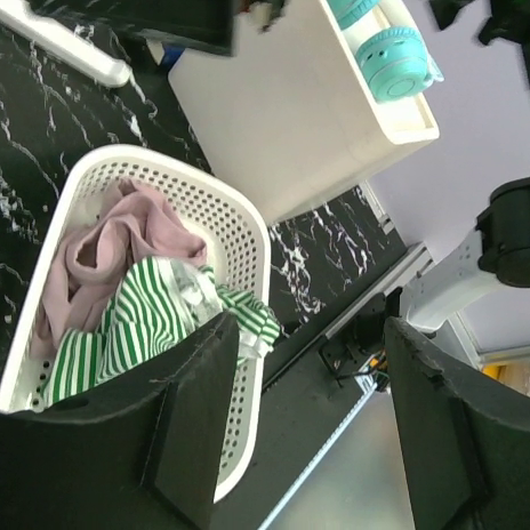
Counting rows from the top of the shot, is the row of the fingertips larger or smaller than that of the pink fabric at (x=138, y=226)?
larger

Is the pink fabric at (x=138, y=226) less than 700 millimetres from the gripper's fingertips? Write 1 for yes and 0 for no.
1

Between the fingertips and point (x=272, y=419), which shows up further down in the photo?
point (x=272, y=419)

